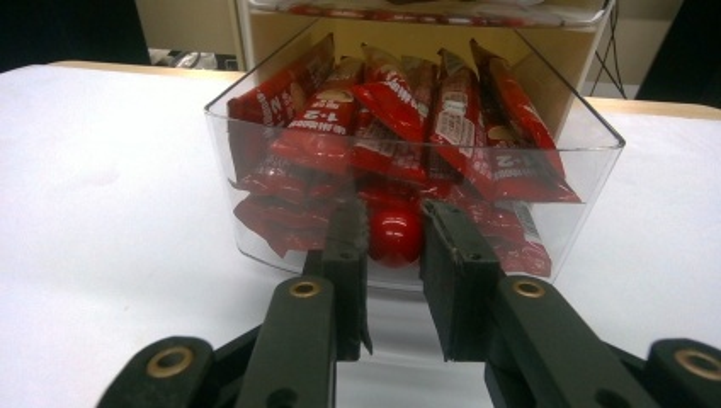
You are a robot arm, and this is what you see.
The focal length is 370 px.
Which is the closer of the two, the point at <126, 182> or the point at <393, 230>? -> point at <393, 230>
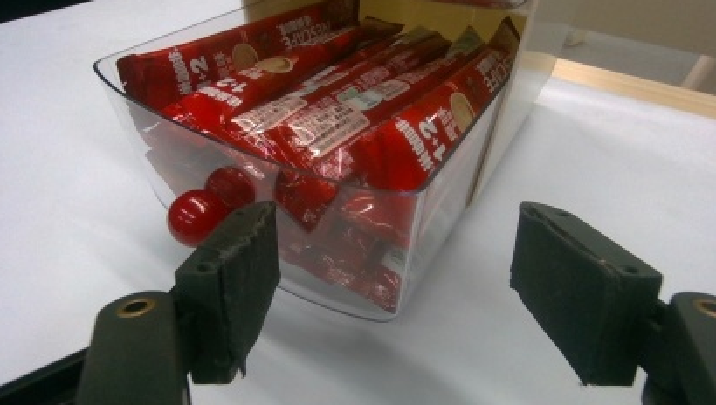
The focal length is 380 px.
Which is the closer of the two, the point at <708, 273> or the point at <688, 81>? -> point at <708, 273>
